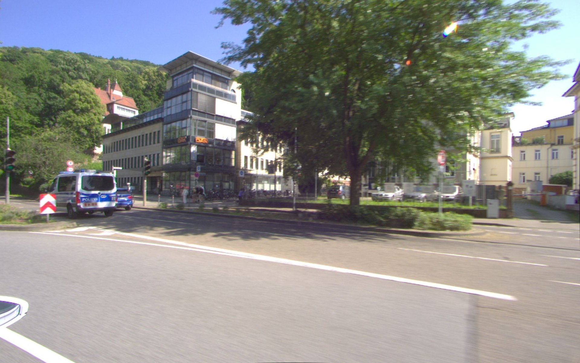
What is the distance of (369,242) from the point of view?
30.7ft

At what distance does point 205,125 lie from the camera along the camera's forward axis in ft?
135

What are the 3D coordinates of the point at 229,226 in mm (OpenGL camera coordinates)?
(-2605, -1613, -12659)

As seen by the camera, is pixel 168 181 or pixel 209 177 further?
pixel 209 177

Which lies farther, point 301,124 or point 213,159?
point 213,159

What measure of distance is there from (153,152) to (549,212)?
4731cm

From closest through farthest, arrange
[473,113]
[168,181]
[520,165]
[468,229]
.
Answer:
[473,113]
[468,229]
[168,181]
[520,165]

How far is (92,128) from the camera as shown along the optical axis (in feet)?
246

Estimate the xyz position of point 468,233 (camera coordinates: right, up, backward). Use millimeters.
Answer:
(6494, -1634, -10812)

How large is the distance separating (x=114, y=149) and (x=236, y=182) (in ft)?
94.3

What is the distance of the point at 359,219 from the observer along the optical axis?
43.7 feet

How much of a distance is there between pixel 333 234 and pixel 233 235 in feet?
11.9

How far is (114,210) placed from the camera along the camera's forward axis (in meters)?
16.5

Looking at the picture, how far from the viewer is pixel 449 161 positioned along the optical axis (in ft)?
43.4

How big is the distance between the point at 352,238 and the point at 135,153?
50055 millimetres

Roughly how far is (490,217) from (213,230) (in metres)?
16.1

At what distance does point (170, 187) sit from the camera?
41.1 metres

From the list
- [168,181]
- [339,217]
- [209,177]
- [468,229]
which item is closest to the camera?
[468,229]

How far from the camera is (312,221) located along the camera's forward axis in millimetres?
14084

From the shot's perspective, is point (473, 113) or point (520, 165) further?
point (520, 165)

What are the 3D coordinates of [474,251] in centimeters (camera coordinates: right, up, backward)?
(503, -168, -810)

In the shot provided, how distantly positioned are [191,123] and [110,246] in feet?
116

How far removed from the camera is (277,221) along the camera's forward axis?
14.7 metres
